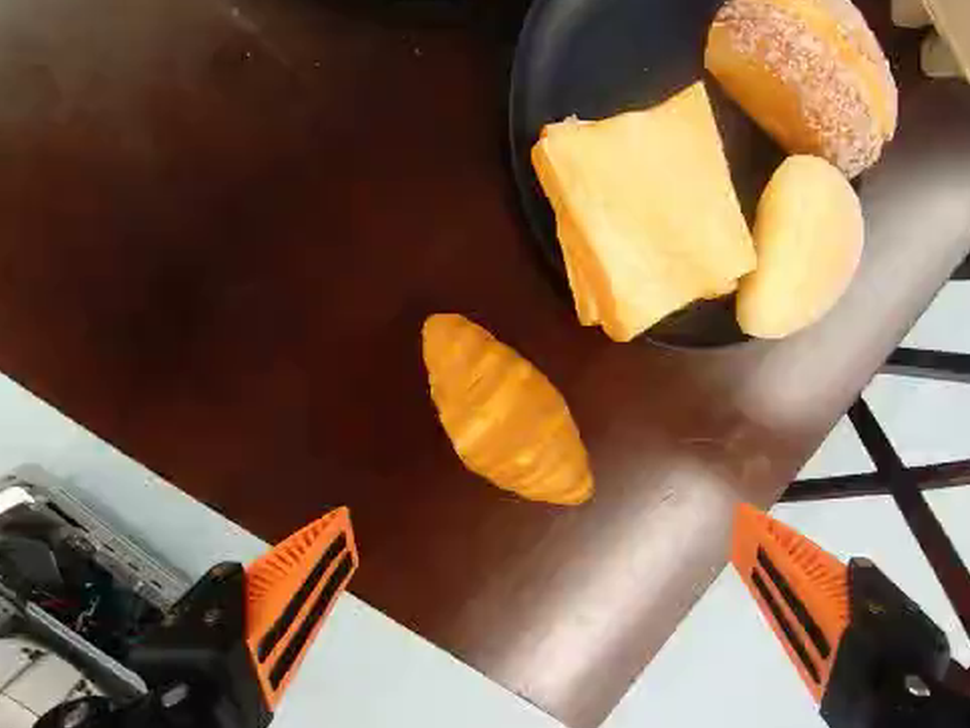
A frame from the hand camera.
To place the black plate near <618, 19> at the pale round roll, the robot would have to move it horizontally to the right in the image.
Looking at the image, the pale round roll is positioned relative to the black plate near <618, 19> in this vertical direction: down.
